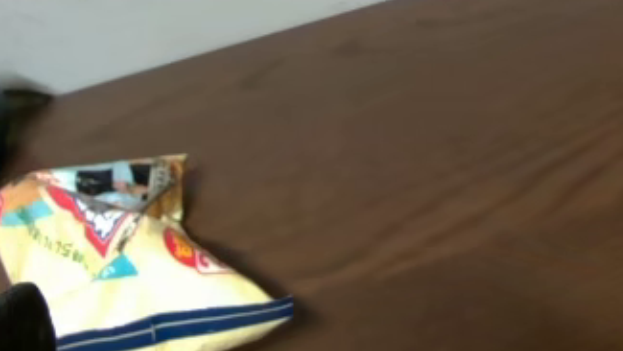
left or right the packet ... left
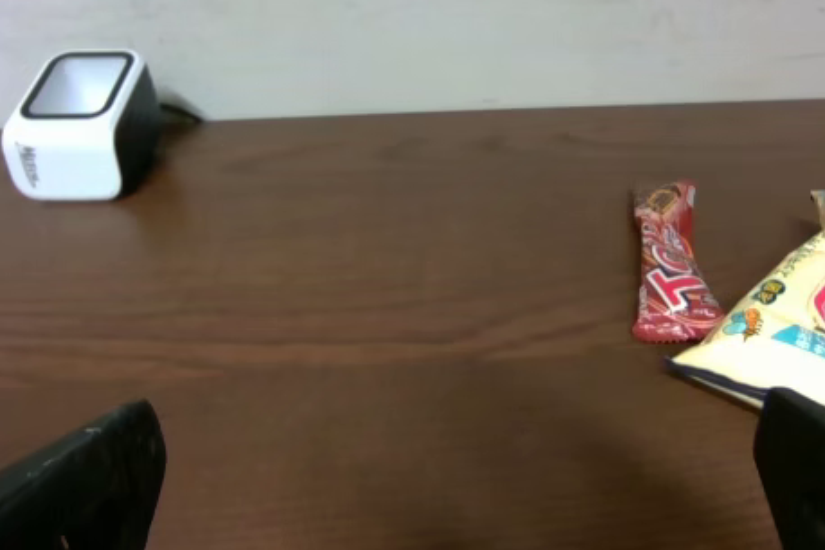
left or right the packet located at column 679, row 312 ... right
